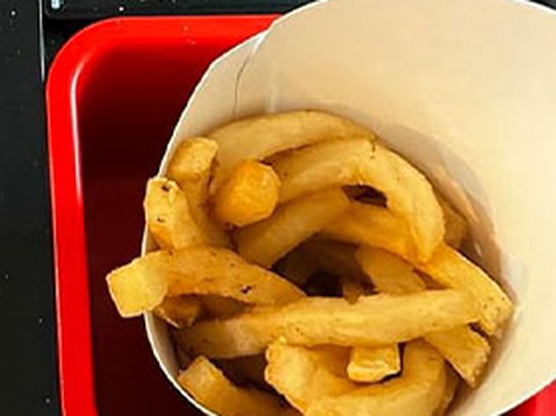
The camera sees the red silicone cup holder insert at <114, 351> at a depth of 50 cm.
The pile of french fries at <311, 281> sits 48 cm from the camera.
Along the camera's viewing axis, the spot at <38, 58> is 50 cm out.
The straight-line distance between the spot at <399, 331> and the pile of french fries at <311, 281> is 5 cm.
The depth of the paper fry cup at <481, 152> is 46 cm.
